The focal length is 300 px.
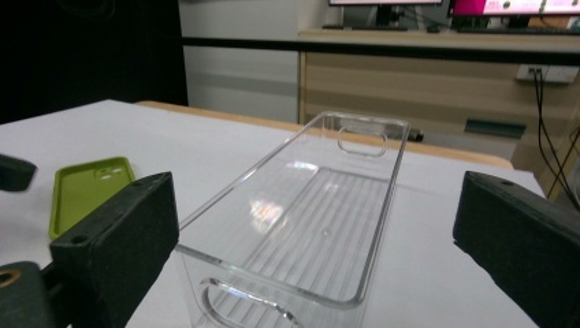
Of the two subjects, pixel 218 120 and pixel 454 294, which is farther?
pixel 218 120

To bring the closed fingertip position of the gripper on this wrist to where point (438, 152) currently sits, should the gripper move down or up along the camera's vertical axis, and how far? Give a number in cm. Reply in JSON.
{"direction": "up", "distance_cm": 2.7}

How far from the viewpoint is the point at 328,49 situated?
44.24 inches

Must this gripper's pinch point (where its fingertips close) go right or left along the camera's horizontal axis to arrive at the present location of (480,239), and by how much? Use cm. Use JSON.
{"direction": "right", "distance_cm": 4.3}

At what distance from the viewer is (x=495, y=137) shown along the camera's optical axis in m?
1.27

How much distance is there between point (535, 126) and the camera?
119.0 centimetres

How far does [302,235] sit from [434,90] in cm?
128.9

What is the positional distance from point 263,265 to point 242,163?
0.19m

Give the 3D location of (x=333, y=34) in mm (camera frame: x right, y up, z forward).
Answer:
(207, 603, 1377)

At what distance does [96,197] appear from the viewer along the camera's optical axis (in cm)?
31.1

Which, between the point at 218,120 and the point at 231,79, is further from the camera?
the point at 231,79

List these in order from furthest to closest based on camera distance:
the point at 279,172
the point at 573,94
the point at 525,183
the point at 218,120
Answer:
the point at 573,94 → the point at 218,120 → the point at 525,183 → the point at 279,172

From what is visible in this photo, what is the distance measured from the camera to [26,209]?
0.29 metres

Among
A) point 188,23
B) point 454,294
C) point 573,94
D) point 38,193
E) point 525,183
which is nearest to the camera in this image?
point 454,294

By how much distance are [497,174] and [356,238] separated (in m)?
0.24

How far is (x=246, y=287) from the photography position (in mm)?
135

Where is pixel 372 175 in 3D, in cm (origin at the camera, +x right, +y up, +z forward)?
(10.2, -1.4, 35.8)

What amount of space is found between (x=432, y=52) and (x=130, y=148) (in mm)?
967

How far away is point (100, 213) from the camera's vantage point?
0.07 m

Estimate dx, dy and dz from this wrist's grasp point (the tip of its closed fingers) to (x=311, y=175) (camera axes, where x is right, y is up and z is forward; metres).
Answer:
(0.018, -0.005, 0.237)

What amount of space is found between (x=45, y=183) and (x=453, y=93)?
1409mm

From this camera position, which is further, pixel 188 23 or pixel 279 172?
pixel 188 23

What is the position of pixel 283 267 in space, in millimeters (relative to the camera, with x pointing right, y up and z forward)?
(-4, -79, 228)

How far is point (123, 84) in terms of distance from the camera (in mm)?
1501

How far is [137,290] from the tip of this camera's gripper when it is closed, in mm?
65

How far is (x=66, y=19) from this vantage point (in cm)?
126.3

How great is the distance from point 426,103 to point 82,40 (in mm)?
1579
